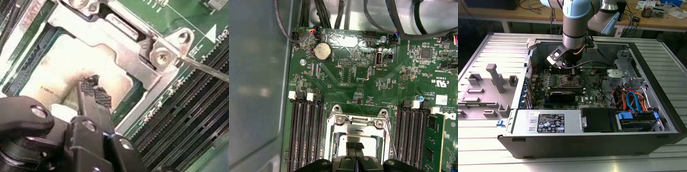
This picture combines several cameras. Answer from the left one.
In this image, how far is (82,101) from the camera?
0.146 metres

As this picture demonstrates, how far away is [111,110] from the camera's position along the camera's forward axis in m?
0.165

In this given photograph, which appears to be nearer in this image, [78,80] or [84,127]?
[84,127]

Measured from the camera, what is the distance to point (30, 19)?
0.146 m

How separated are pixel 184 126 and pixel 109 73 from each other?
0.054 metres

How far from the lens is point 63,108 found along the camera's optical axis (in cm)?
14.0

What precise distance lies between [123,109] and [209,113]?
4.5 centimetres

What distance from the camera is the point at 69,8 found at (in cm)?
14.3

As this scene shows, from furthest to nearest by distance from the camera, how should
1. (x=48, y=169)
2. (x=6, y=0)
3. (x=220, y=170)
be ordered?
(x=220, y=170), (x=6, y=0), (x=48, y=169)

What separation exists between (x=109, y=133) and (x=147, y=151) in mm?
58

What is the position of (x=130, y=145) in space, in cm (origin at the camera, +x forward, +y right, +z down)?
(13.2, 0.6, 2.3)

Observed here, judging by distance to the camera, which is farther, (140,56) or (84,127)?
(140,56)

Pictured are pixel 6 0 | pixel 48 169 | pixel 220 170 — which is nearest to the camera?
pixel 48 169

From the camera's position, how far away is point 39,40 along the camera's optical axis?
0.150 metres

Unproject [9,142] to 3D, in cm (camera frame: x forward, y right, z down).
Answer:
(10.4, -3.3, 1.8)

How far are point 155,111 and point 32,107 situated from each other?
0.079m

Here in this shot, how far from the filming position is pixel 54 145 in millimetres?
112

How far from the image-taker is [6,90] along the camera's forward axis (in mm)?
155

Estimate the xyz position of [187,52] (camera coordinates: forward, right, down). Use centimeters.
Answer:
(16.7, 3.4, -1.5)

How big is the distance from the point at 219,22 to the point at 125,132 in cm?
6.8

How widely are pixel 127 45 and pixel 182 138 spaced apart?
0.208 ft

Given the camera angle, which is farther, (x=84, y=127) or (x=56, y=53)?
(x=56, y=53)

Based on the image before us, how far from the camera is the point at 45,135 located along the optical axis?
0.113 metres
